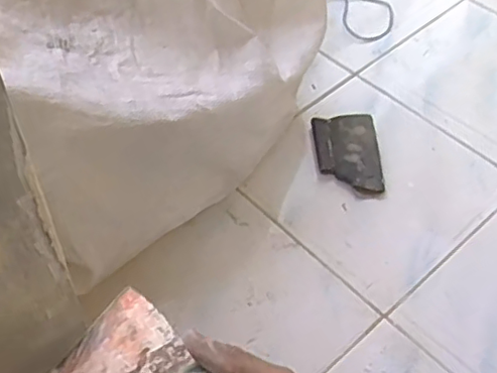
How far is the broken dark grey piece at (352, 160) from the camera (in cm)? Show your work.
Endpoints: (363, 114), (363, 194)
True span ≈ 11.5 cm
Span in the image = 194 - 114 = 80 px
Focal length ≈ 610 px
Depth = focal length · true span / span in the image = 610 · 11.5 / 80 = 87.7 cm
